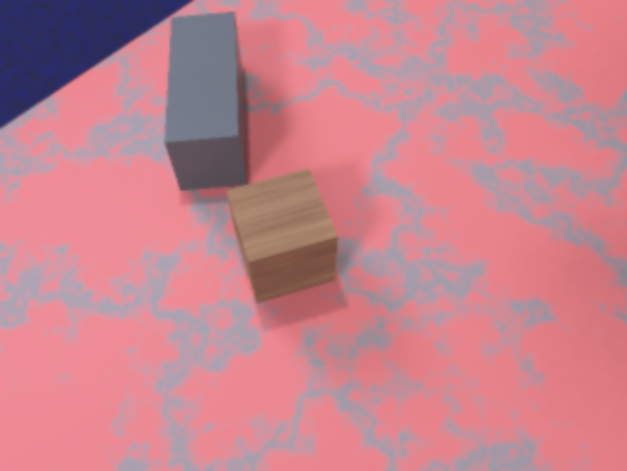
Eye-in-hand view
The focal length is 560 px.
the camera and the block @ (204, 102) more than 20 in apart? Yes or no? No.
How far is point (164, 94) located from point (517, 340)? Between point (164, 94) and point (517, 340), the distance is 10.5 in.
how far away is point (570, 317) from the camera in this shot Point (570, 317) lies at roughly 11.6 in from the camera.
